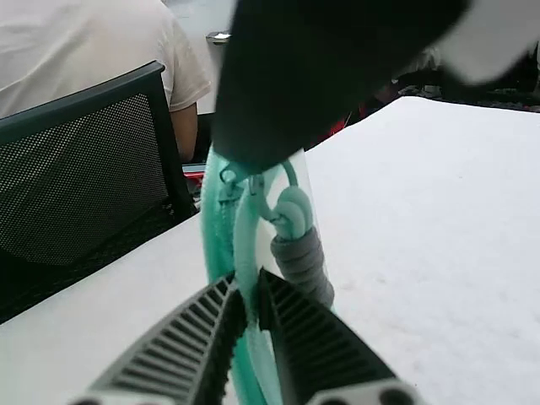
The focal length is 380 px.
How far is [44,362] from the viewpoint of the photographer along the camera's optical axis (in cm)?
34.1

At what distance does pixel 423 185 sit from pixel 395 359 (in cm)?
23.4

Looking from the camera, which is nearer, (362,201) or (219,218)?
(219,218)

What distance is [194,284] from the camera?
15.12 inches

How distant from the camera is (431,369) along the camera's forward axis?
0.865 ft

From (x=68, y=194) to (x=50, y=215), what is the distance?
0.048 m

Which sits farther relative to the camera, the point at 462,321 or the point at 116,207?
the point at 116,207

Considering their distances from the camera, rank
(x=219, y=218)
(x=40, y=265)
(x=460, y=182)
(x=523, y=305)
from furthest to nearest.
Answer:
(x=40, y=265)
(x=460, y=182)
(x=523, y=305)
(x=219, y=218)

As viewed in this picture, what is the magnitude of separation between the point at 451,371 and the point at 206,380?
23.2 centimetres

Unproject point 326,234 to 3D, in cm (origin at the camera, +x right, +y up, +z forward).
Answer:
(5.9, -3.5, 40.6)

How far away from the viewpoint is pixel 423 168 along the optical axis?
18.85 inches

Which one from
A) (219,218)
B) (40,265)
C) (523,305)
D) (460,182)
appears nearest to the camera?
(219,218)

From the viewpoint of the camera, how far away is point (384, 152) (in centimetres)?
53.5

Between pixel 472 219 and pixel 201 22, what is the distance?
7.945ft

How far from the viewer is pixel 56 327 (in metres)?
0.375

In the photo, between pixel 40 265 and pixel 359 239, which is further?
pixel 40 265

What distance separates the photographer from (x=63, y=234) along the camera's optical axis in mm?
649

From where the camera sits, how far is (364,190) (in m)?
0.461

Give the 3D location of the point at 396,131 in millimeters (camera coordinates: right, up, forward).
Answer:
(191, 109, 582)

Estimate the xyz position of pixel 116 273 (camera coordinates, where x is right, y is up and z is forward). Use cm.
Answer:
(-17.3, -8.0, 42.7)

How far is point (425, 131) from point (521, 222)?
23.6cm

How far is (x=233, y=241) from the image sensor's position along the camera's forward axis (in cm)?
13.6

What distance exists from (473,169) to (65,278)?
662 mm
